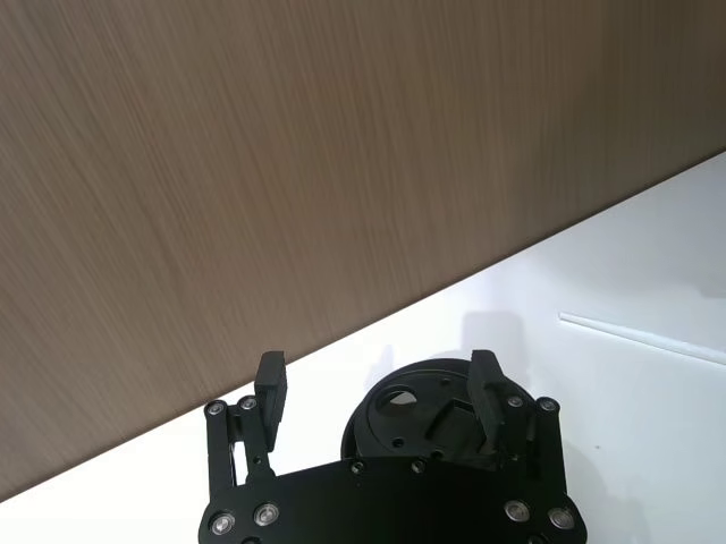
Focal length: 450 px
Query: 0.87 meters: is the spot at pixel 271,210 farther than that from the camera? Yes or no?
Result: No.
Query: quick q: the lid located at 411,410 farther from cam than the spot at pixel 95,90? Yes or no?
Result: No.
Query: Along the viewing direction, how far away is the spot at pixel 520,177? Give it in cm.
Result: 47.4 centimeters.
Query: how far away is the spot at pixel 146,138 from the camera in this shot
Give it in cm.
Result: 31.5 centimeters.
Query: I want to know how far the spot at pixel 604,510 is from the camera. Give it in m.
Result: 0.240 meters.
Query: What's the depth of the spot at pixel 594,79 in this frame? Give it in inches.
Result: 18.6 inches.
